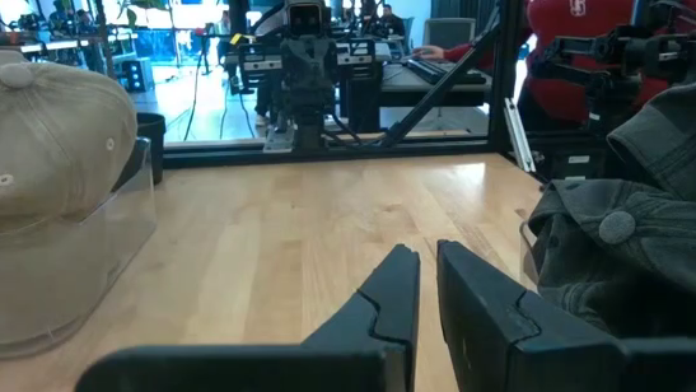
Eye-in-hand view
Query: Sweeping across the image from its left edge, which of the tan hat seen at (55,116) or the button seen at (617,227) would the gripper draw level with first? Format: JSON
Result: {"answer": "the tan hat"}
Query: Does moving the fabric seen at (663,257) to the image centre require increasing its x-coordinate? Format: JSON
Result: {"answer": "no"}
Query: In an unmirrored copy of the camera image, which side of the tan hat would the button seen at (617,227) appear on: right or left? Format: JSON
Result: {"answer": "right"}
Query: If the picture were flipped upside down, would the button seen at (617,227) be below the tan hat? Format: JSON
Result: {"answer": "no"}
